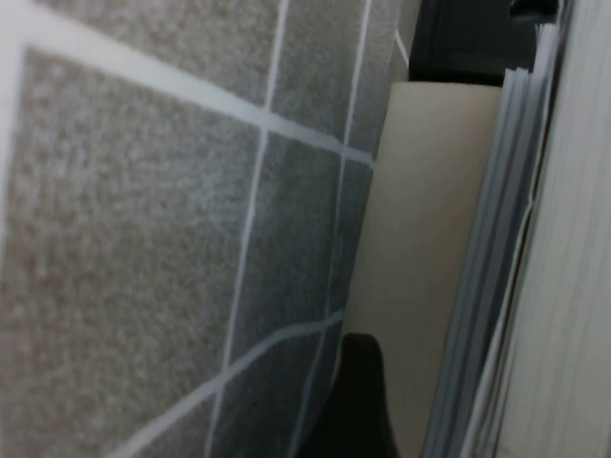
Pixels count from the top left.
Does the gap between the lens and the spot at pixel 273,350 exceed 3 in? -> yep
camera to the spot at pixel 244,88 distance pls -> 2.9 in
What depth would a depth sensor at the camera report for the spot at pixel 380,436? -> 3.0 in
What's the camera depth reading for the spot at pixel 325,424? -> 3.1 in
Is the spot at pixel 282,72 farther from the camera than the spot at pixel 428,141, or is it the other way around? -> the spot at pixel 428,141
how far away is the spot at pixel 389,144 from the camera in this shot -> 7.3 in
